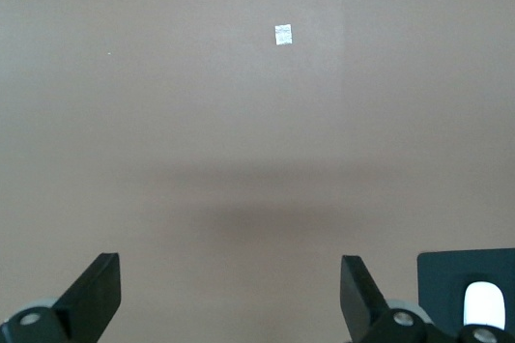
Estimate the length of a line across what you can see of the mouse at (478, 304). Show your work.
Actual span: about 5.7 cm
Endpoints: (464, 304), (503, 304)
Span in the image = 503 - 464 = 39 px
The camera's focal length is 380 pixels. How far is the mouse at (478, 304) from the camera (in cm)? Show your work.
Depth = focal length * actual span / span in the image = 380 * 5.7 / 39 = 55.5 cm
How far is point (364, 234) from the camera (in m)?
0.593
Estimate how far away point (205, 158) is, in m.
0.601
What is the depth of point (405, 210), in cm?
58.6
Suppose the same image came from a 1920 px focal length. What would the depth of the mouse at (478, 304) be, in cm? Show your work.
Depth = focal length * actual span / span in the image = 1920 * 5.7 / 39 = 280.6 cm
